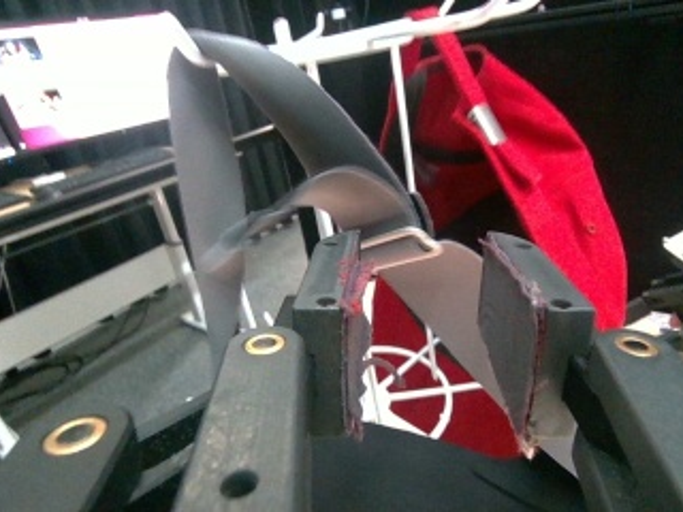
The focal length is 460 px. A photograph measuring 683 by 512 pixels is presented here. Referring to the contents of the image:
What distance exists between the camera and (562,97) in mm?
1188

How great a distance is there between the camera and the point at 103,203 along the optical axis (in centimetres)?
114.4

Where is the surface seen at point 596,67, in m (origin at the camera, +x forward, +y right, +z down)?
(1.105, 0.639, -0.474)

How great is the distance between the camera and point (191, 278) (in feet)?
6.211

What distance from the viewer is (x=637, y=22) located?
40.08 inches

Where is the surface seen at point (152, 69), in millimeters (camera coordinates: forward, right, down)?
(1679, -658, -656)

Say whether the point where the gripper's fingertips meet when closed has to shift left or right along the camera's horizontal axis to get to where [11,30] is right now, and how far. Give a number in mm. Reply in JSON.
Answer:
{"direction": "left", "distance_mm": 959}

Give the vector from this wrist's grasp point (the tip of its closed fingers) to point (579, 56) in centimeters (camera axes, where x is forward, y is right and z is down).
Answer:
(100.1, 58.0, -51.0)

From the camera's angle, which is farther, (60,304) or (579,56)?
(60,304)

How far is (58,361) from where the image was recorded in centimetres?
196.3

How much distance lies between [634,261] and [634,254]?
0.065ft

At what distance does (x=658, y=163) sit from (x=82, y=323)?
1.867 meters

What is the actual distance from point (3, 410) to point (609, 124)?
2188mm

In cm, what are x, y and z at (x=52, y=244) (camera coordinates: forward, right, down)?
(191.9, -113.4, -4.6)

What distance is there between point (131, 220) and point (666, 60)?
6.772ft

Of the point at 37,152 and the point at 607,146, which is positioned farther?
the point at 37,152

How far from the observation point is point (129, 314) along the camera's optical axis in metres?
2.238

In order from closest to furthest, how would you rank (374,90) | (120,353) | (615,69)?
(615,69) < (374,90) < (120,353)

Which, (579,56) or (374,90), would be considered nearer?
(579,56)

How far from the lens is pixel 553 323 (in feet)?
0.235

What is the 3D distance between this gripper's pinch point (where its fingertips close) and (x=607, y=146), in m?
1.307

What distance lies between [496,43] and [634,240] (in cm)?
66.6

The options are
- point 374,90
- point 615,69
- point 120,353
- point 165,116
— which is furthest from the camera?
point 120,353

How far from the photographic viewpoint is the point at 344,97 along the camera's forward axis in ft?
5.098

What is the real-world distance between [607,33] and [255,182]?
2.016 m

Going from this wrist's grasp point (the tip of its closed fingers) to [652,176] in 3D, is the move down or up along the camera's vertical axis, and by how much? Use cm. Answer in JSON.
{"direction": "up", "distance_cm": 21.8}

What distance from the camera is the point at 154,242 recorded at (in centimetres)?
225.4
